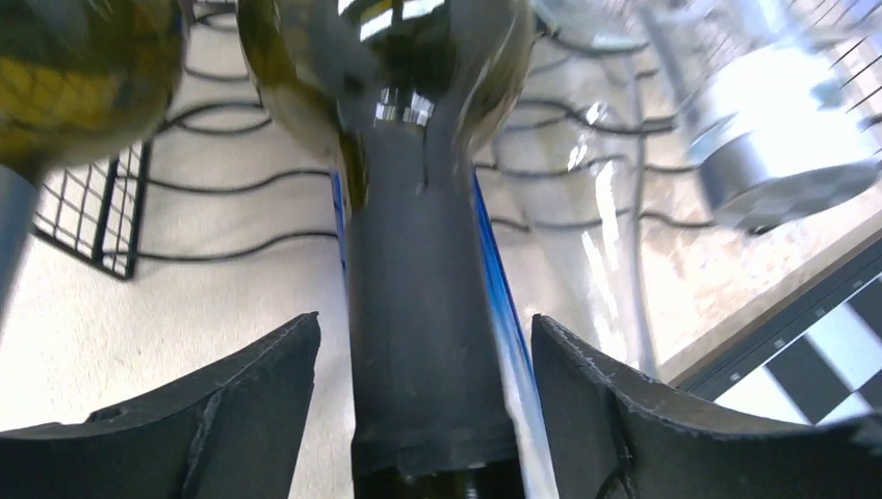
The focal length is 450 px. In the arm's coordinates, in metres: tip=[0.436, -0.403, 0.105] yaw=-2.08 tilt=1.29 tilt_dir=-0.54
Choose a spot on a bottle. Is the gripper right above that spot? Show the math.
Bottle: at (414, 64)
Spot straight below the gripper: (423, 326)
Offset right in the picture ≈ -0.008 m
Offset up in the picture ≈ 0.033 m
Picture right, in the arm's axes = (cos(yaw), sin(yaw)) = (cos(-2.08), sin(-2.08)) = (-0.487, -0.873)
Picture up, in the arm's axes = (-sin(yaw), cos(yaw)) = (0.873, -0.487)
Move = offset right × picture right + offset up × picture up = -0.008 × (-0.487, -0.873) + 0.033 × (0.873, -0.487) = (0.033, -0.009) m
Target = tip + move = (0.436, -0.403) + (0.033, -0.009) = (0.469, -0.412) m
Distance to move = √(0.033² + (-0.009)²) = 0.034 m
Lined up (within 0.02 m)? 0.034 ≥ 0.02, so no
